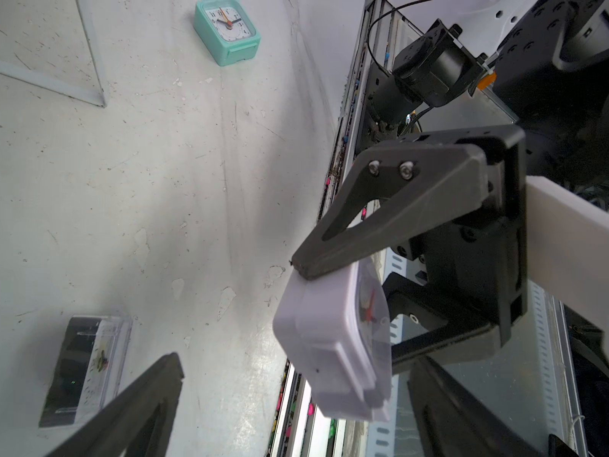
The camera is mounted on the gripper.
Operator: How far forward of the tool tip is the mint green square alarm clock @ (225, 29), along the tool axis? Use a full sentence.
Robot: In the gripper's forward direction, the gap from the tips to the mint green square alarm clock @ (225, 29) measures 12.8 in.
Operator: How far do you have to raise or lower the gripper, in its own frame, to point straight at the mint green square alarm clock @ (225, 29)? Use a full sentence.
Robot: In the gripper's frame, the vertical correction needed to align with the mint green square alarm clock @ (225, 29) is 5.8 in up.
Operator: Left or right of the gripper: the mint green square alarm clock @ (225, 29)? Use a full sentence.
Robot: In this image, the mint green square alarm clock @ (225, 29) sits on the gripper's left.
